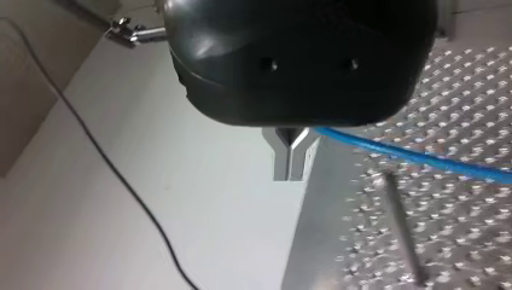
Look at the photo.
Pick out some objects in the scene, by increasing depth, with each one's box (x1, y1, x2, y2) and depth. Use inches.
1. metal rod: [374, 173, 427, 285]; 7.3 in
2. textured metal sheet: [332, 47, 512, 289]; 14.4 in

